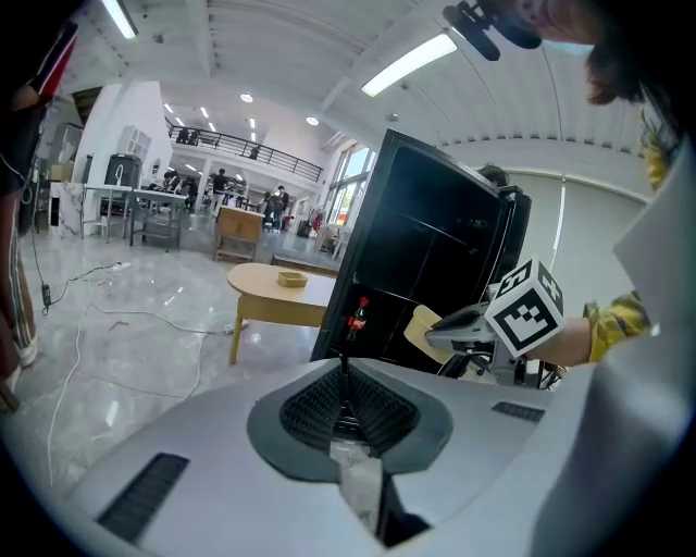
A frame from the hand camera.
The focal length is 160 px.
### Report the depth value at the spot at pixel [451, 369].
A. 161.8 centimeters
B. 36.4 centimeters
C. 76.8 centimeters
B

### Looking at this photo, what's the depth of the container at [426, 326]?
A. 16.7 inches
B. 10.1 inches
B

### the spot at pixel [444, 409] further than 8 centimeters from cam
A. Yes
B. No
B

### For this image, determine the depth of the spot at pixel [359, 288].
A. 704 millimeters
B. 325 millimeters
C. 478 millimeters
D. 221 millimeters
C

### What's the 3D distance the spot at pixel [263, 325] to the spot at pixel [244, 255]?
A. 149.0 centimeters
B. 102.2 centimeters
A

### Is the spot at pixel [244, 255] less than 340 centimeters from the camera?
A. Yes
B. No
A

